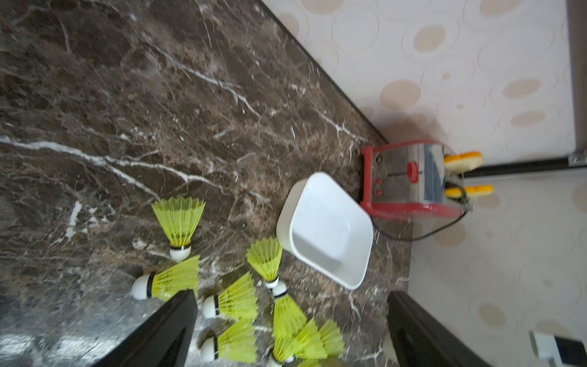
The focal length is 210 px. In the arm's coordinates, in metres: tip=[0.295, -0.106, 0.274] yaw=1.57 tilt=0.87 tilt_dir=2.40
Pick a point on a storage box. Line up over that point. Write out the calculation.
Storage box: pixel (326, 229)
Where the gripper would land: (182, 242)
Gap right in the image: about 0.318 m
Gap up in the image: about -0.003 m
Image right, in the arm's axes = (cos(yaw), sin(yaw)) = (cos(1.57), sin(1.57)) = (0.001, 1.000)
Image up, in the arm's axes = (-sin(yaw), cos(yaw)) = (-1.000, 0.001)
Move = gap right * image right + gap up * image up = 0.318 * (0.001, 1.000) + (-0.003) * (-1.000, 0.001) = (0.003, 0.318) m
Goal = tip + move = (0.295, -0.106) + (0.003, 0.318) = (0.298, 0.212) m
Length of the move = sqrt(0.003^2 + 0.318^2) = 0.318 m
Lined up already (within 0.02 m)? 0.318 >= 0.02, so no
